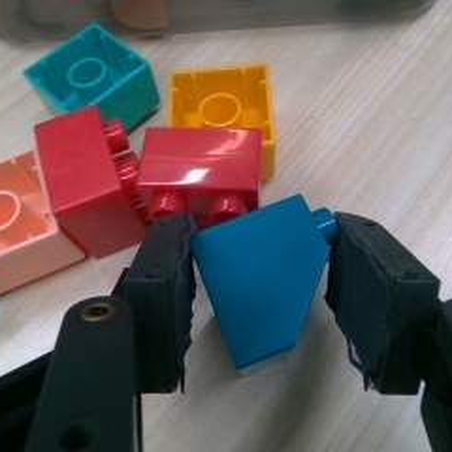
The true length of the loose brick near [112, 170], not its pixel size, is 1.7 in.
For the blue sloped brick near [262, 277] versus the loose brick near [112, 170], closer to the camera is the blue sloped brick.
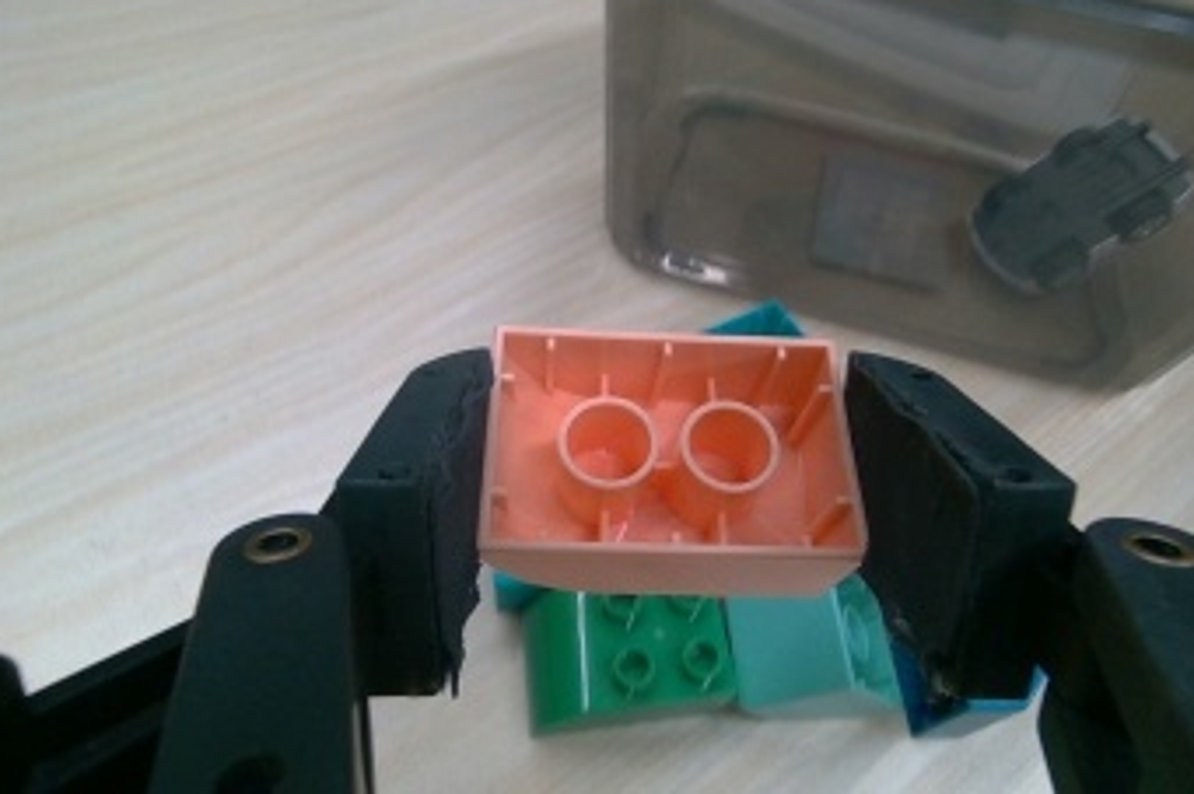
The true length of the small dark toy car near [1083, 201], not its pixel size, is 2.1 in.
